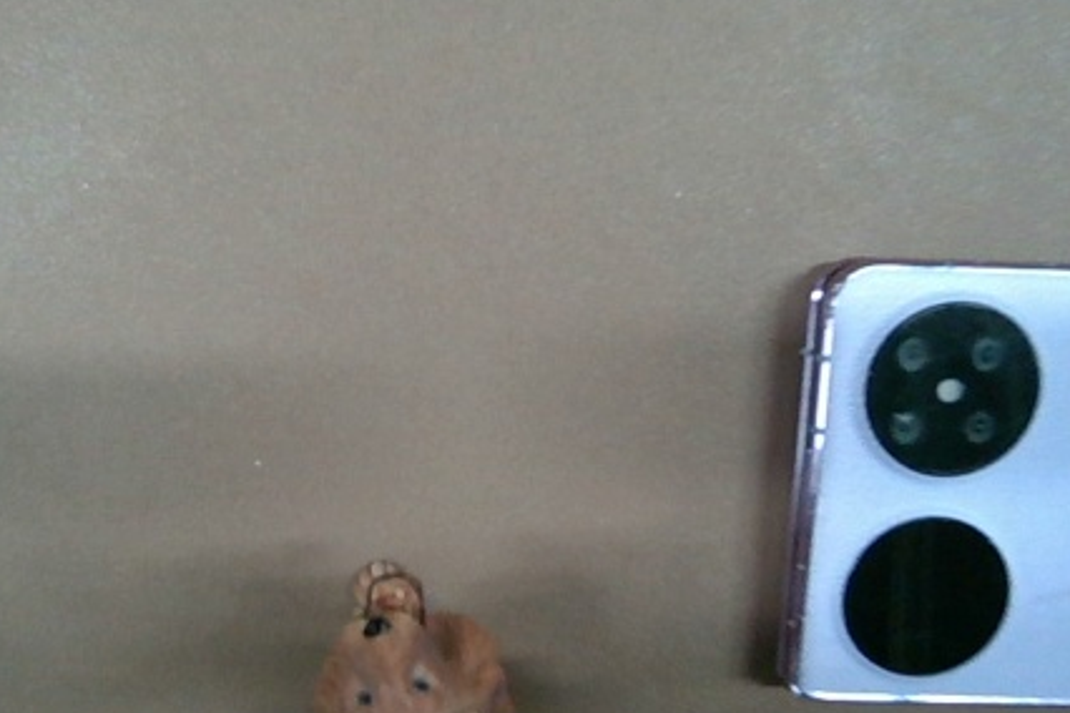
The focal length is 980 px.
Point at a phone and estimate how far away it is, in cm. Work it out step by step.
Position in the image: (1013, 423)
Endpoints: (991, 702), (1026, 266)
Apparent size = sqrt((1026 - 991)^2 + (702 - 266)^2) = 437 px
Physical size: about 8.3 cm
Depth = focal length * physical size / apparent size = 980 * 8.3 / 437 = 18.6 cm
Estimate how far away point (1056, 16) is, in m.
0.176
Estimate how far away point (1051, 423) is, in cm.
17.7
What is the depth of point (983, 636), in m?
0.184
